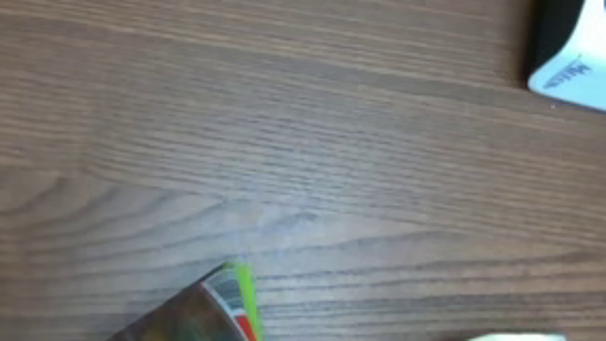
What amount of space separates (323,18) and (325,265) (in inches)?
5.95

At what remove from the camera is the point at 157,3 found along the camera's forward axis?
0.413 meters

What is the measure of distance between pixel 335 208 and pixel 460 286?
0.299 feet

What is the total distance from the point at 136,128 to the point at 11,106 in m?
0.071

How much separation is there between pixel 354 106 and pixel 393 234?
8.0 cm

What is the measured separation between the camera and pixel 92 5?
403 millimetres

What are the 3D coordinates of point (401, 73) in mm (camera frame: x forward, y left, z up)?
(443, -59, 59)

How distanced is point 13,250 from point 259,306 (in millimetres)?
143

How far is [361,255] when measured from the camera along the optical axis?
416 mm

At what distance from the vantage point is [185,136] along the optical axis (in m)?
0.402

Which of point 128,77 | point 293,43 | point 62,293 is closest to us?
point 62,293

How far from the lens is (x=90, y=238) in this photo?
37.8 cm

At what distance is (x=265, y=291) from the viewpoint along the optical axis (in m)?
0.397

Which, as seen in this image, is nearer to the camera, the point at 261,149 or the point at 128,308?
the point at 128,308

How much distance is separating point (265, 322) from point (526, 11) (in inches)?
10.26

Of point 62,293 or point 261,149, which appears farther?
point 261,149

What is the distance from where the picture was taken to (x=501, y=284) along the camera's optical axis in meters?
0.434

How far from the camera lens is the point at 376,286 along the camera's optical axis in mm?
414

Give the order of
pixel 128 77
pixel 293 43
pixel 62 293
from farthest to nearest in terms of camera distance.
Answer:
pixel 293 43, pixel 128 77, pixel 62 293

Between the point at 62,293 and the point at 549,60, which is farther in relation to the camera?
the point at 549,60

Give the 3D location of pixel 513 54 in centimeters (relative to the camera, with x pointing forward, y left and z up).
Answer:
(46.4, -13.1, 7.2)

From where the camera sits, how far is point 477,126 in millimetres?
449

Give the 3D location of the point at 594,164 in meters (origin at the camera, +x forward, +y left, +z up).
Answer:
(0.464, -0.184, 0.002)
